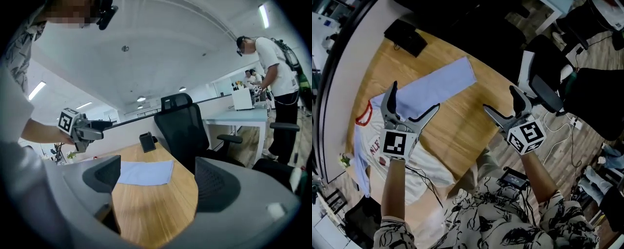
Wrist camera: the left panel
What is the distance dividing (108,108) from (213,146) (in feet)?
19.42

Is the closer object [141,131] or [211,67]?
[141,131]

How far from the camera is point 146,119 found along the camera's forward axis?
0.78 m

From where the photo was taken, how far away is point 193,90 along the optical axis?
17.072 feet

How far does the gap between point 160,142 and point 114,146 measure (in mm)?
510

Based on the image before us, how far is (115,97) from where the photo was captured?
3.99 meters

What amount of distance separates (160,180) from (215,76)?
5432 millimetres

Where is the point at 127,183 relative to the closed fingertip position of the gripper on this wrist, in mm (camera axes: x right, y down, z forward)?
(-105, 191, 127)

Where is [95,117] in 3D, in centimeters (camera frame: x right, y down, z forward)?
(-441.0, -29.2, 446.4)

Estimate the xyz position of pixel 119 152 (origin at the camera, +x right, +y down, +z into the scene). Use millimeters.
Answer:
(-329, 281, 599)

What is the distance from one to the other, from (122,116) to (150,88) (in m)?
3.31

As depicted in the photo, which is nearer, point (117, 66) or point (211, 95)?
point (117, 66)

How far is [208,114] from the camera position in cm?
102.4

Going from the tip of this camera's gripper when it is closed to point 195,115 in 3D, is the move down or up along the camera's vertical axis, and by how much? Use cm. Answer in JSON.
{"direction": "up", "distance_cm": 11.7}

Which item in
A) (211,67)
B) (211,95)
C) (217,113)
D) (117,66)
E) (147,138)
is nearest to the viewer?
(147,138)

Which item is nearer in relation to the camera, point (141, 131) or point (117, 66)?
point (141, 131)

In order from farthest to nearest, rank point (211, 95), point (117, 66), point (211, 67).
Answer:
point (211, 95)
point (211, 67)
point (117, 66)

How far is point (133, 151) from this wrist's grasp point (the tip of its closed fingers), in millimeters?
541

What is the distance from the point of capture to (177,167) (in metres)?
0.26

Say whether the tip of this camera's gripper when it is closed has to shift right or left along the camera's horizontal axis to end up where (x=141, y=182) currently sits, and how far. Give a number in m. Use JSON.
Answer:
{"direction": "left", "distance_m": 0.045}

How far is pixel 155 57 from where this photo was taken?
2.59m

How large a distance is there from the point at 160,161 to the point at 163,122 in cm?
42.2

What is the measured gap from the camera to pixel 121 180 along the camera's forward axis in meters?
0.25

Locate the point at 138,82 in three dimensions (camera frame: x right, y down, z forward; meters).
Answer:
(-1.104, -2.478, 4.164)

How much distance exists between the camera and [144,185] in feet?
0.69

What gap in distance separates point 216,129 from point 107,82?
4.16 meters

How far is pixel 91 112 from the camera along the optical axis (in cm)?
436.9
